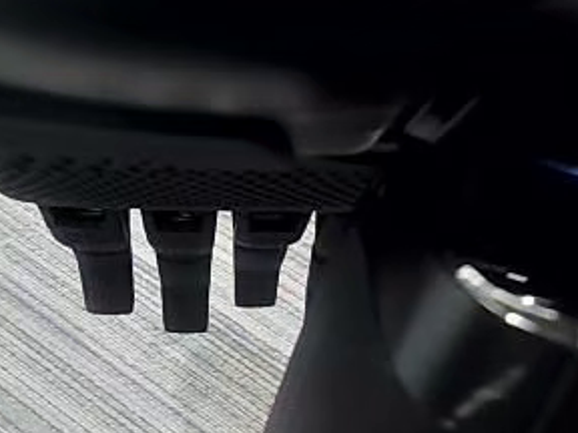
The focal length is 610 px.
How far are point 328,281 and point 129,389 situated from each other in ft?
1.648

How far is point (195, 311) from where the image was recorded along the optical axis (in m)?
0.210

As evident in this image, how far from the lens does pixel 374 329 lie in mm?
74

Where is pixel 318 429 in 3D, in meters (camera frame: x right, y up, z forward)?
(0.004, -0.029, 0.080)

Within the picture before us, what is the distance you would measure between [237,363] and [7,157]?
1.683ft

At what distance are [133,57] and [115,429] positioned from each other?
0.520m

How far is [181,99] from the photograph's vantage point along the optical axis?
6.4 centimetres

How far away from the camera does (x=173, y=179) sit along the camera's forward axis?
0.080m

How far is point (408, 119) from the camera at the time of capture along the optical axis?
2.68 inches

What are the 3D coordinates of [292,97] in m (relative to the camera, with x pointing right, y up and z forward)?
(0.000, 0.012, 0.064)

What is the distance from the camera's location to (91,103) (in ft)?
0.209

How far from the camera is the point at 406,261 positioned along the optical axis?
7.2 centimetres

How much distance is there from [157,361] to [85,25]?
531mm

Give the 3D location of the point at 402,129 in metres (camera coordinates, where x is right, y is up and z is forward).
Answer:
(0.012, 0.009, 0.070)

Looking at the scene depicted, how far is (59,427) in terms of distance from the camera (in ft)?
1.673

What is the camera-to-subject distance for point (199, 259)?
0.193 metres

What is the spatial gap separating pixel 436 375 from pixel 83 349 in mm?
538
